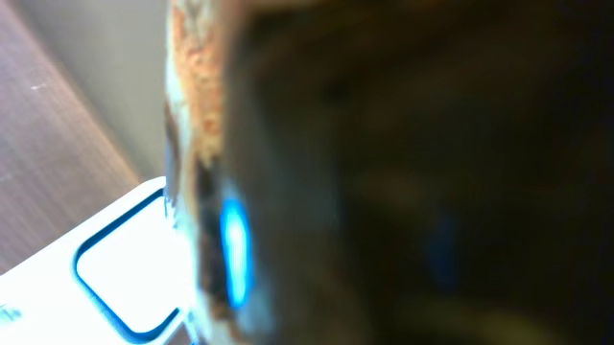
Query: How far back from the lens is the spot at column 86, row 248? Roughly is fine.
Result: 17 centimeters
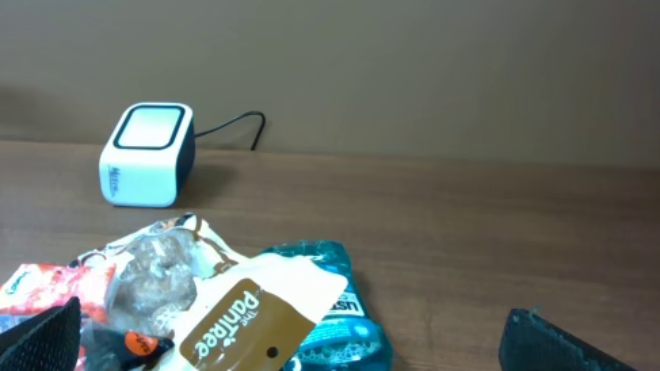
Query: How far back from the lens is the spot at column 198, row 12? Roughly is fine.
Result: 54 centimeters
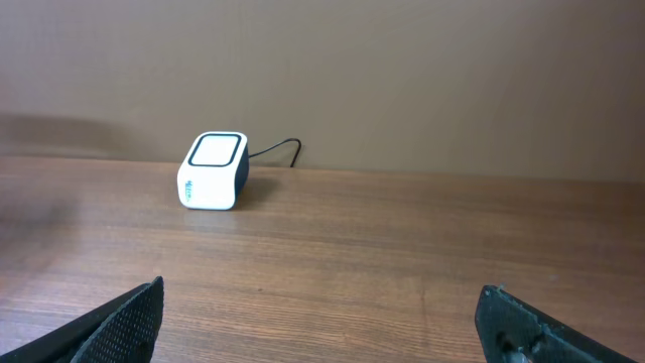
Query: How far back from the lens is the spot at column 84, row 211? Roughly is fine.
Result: 50 centimeters
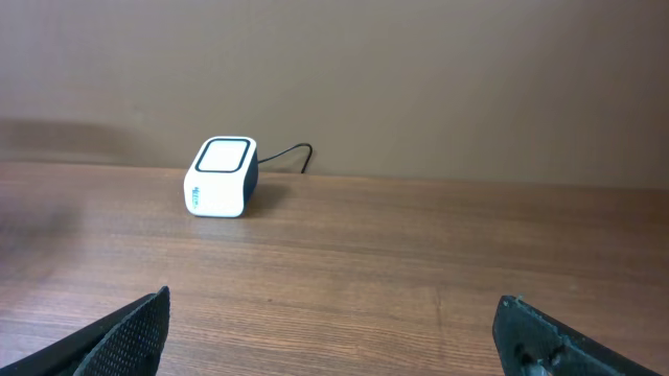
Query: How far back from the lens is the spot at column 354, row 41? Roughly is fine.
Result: 53 centimeters
